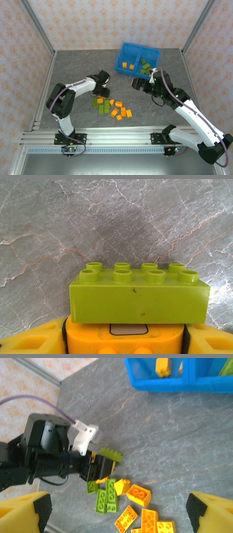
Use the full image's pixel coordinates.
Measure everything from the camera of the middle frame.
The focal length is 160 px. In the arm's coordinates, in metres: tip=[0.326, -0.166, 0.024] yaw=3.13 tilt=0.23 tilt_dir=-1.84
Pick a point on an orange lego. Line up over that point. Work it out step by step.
Orange lego: pixel (124, 341)
Spot straight below the gripper: (124, 328)
Gap right in the image ≈ -0.001 m
Gap up in the image ≈ 0.009 m (as if seen from straight overhead; perspective puts the point's pixel below the landing spot)
Image right, in the arm's axes = (cos(yaw), sin(yaw)) = (cos(3.13), sin(3.13)) = (-1.000, 0.012)
Image up, in the arm's axes = (-sin(yaw), cos(yaw)) = (-0.012, -1.000)
Move = gap right × image right + gap up × image up = -0.001 × (-1.000, 0.012) + 0.009 × (-0.012, -1.000) = (0.001, -0.009) m
Target = tip + move = (0.326, -0.166) + (0.001, -0.009) = (0.327, -0.175) m
Length of the move = √(0.001² + (-0.009)²) = 0.009 m
Already lined up (within 0.02 m)? 0.009 < 0.02, so yes
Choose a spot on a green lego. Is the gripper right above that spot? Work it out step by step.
Green lego: pixel (139, 299)
Spot straight below the gripper: (124, 328)
Gap right in the image ≈ 0.006 m
Gap up in the image ≈ 0.025 m
Image right, in the arm's axes = (cos(yaw), sin(yaw)) = (cos(3.13), sin(3.13)) = (-1.000, 0.012)
Image up, in the arm's axes = (-sin(yaw), cos(yaw)) = (-0.012, -1.000)
Move = gap right × image right + gap up × image up = 0.006 × (-1.000, 0.012) + 0.025 × (-0.012, -1.000) = (-0.006, -0.025) m
Target = tip + move = (0.326, -0.166) + (-0.006, -0.025) = (0.320, -0.191) m
Length of the move = √((-0.006)² + (-0.025)²) = 0.026 m
Lined up (within 0.02 m)? 0.026 ≥ 0.02, so no
